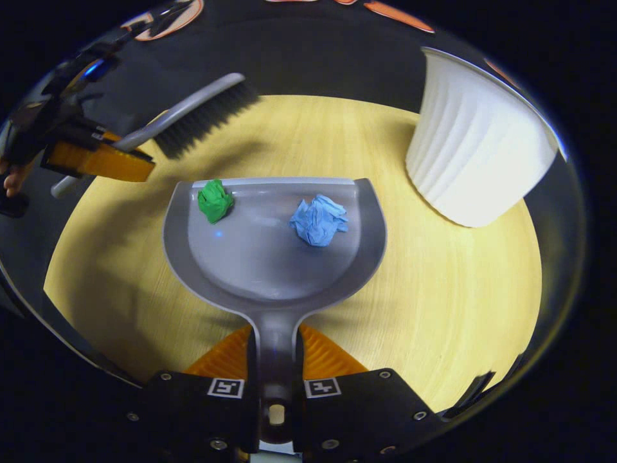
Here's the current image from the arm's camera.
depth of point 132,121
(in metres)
0.34 m from the camera.
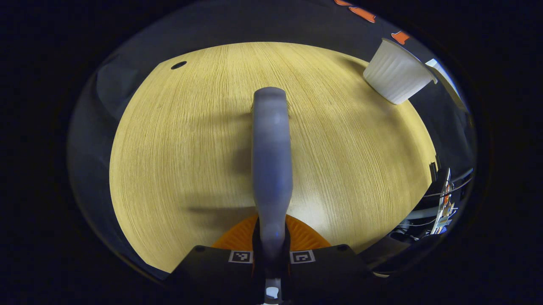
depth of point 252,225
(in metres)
0.10 m from the camera.
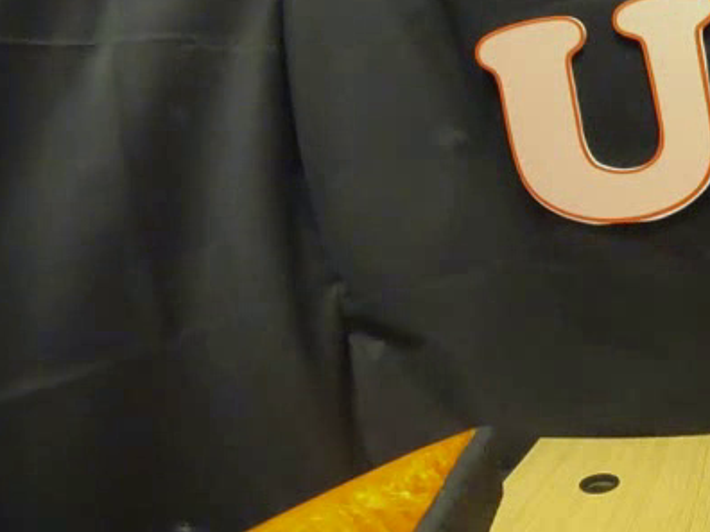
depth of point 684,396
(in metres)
0.67 m from the camera.
